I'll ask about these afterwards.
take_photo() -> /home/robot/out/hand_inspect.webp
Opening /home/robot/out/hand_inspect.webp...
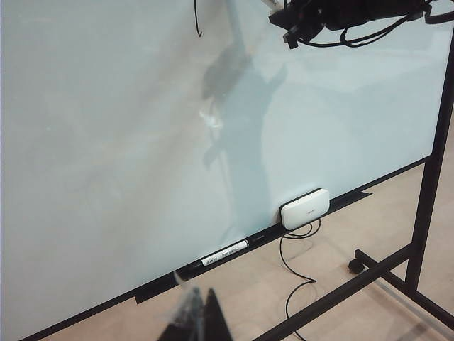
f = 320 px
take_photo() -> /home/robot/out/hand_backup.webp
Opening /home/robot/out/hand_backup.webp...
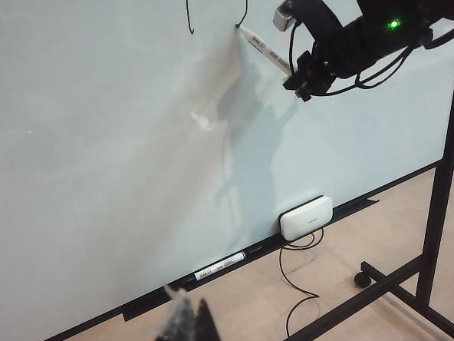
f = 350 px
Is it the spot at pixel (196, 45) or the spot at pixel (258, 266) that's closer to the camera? The spot at pixel (196, 45)
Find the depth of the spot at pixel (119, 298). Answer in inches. Approx. 23.9 inches
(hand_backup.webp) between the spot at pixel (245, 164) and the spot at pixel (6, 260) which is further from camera The spot at pixel (245, 164)
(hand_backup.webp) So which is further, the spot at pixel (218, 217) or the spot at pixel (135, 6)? The spot at pixel (218, 217)
